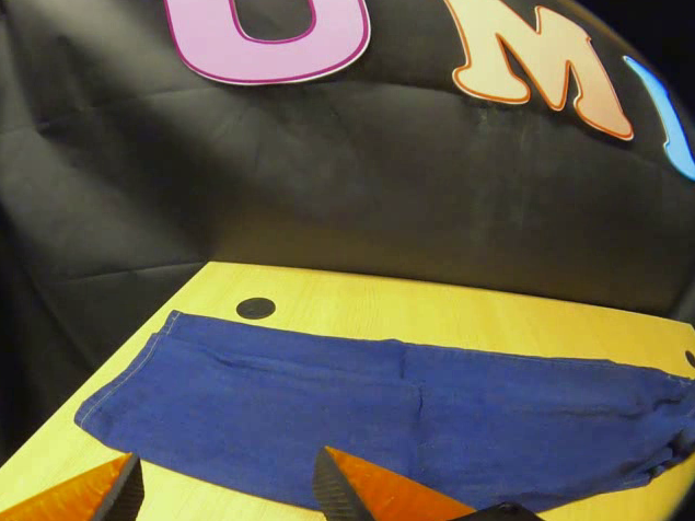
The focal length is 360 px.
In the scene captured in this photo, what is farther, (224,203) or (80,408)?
(224,203)

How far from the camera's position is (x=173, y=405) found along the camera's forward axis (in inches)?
10.60

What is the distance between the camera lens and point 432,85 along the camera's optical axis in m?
0.40

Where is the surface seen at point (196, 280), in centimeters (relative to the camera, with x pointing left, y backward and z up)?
(23.8, -51.8, -3.4)

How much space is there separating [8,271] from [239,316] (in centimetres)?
47.8

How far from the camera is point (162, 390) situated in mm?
285

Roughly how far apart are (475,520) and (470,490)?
0.20m

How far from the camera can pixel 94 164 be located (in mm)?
439

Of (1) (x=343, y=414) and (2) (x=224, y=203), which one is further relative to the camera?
(2) (x=224, y=203)

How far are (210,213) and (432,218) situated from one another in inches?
13.03

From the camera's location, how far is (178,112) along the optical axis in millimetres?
426

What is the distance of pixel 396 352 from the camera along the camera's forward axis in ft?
1.26

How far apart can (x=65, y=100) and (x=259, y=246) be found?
0.44 metres

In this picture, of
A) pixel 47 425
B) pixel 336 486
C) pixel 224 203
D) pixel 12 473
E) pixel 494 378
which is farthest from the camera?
pixel 224 203

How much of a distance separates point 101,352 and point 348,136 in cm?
65.1

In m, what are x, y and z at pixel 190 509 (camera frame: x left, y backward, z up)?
(0.099, -0.178, -0.210)

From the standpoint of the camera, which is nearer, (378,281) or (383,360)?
(383,360)

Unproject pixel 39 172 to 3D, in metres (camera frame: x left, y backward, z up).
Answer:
(0.493, -0.412, 0.206)

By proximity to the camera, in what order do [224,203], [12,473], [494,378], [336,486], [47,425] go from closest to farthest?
[336,486] → [12,473] → [47,425] → [494,378] → [224,203]

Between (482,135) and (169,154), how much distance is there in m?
0.45

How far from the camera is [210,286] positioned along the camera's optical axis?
504mm

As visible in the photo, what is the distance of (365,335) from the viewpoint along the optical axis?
1.383 ft

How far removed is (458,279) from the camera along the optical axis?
54.4cm
